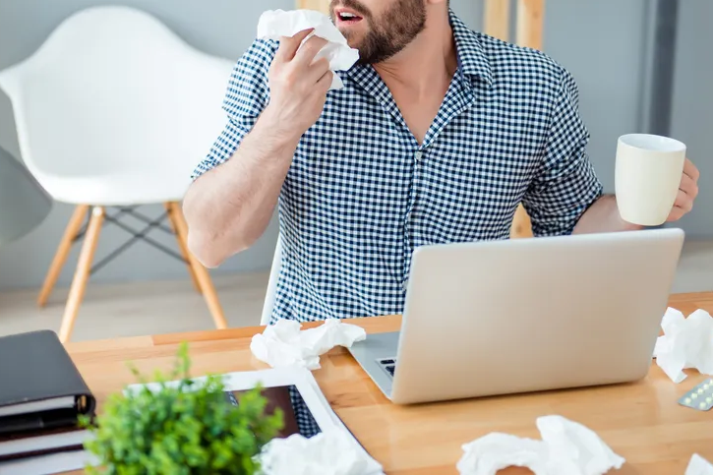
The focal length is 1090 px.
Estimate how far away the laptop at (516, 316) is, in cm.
116.8
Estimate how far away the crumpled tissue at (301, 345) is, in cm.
129.5
